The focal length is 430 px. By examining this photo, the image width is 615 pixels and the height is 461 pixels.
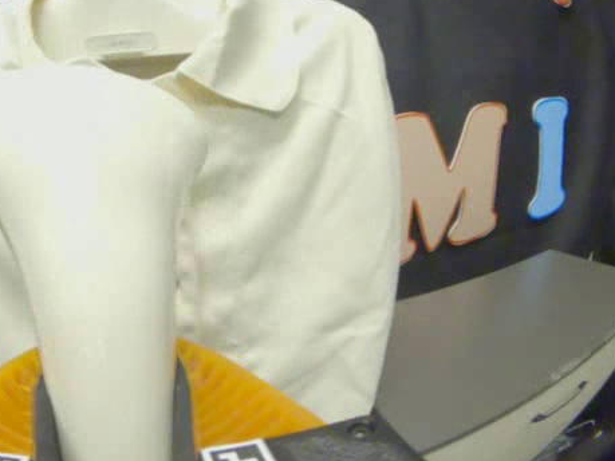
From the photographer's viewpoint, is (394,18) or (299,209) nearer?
(299,209)

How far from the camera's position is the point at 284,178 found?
0.28m

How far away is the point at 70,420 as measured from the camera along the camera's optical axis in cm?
9.2

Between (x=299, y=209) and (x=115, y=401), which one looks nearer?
(x=115, y=401)

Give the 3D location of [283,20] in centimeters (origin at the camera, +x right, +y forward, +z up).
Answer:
(-0.7, 27.2, 16.4)

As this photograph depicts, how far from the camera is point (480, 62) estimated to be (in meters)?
0.75

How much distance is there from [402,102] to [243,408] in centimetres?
69.5

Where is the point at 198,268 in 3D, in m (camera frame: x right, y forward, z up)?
(-0.067, 0.268, -0.028)

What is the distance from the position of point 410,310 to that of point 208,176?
18.72 inches

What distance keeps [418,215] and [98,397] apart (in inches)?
29.06

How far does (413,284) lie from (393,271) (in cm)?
53.0

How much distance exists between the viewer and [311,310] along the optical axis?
30.1cm

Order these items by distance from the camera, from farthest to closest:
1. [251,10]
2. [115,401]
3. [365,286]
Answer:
[365,286] → [251,10] → [115,401]

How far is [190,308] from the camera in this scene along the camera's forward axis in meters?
0.27

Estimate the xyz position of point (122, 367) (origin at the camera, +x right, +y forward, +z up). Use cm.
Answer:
(-4.3, 10.1, -4.3)

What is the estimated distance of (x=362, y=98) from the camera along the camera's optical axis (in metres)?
0.30

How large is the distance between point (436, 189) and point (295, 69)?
56.6cm

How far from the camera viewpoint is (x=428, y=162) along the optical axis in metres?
0.75

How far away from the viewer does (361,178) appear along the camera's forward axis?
0.30 metres

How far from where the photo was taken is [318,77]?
28.2 cm

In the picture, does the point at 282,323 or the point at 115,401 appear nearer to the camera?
the point at 115,401

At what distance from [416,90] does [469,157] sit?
186 mm

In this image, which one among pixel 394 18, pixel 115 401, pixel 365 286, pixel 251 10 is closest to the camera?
pixel 115 401
